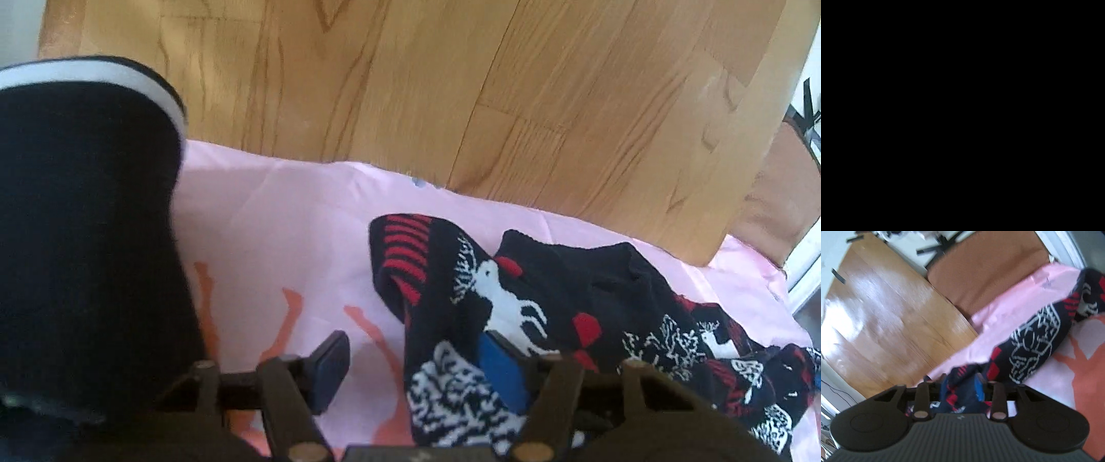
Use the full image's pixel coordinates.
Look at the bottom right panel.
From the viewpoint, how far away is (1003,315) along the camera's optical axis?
0.28 meters

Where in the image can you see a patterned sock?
(1034, 341)

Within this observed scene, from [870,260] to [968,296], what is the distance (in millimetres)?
286

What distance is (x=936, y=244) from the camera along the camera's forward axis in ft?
0.70

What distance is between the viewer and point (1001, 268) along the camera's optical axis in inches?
8.88

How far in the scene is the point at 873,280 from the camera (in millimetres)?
248

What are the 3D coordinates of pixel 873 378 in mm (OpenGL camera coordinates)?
(-388, -118, -449)

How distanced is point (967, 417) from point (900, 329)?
331 millimetres

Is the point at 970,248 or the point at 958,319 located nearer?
the point at 970,248

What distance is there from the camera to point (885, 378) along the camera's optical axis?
0.44 m

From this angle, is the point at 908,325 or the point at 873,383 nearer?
the point at 908,325

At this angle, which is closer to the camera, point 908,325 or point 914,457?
point 914,457

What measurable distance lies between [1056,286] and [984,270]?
164 mm

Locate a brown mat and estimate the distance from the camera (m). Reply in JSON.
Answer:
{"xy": [986, 270], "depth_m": 0.231}

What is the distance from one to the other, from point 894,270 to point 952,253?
0.14m

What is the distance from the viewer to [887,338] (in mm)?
341

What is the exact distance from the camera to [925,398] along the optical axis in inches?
2.82

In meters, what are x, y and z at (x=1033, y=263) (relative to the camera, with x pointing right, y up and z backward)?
(0.147, 0.186, -0.209)

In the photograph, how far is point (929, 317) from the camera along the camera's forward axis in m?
0.30
